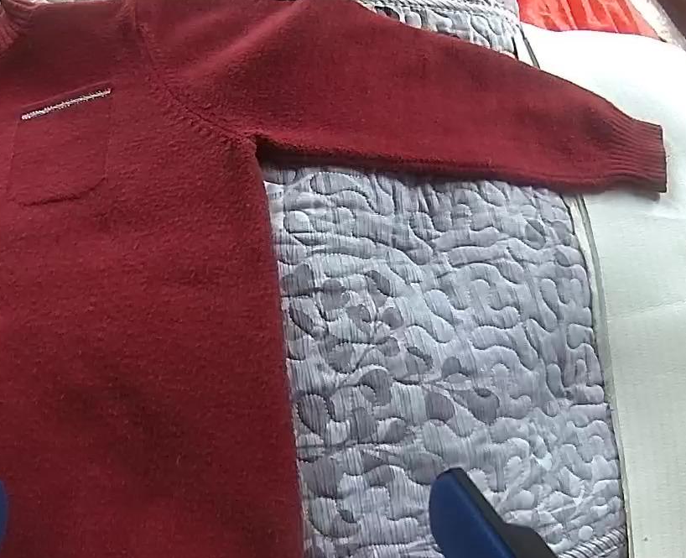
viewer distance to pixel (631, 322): 38.8 centimeters.
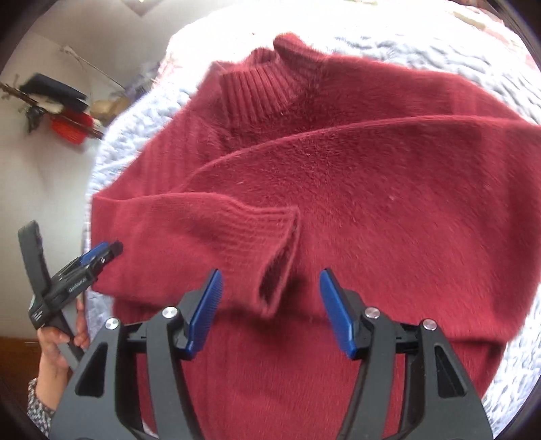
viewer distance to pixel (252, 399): 15.3 centimeters.
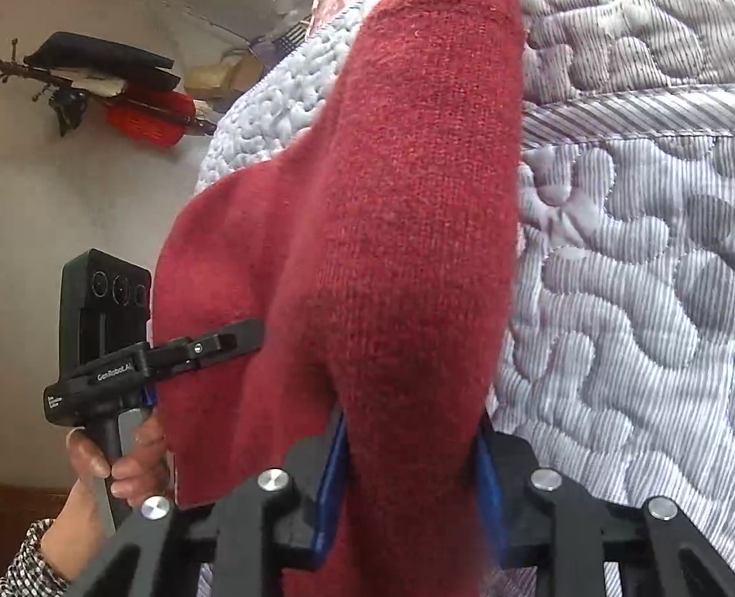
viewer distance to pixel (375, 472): 9.7 centimeters.
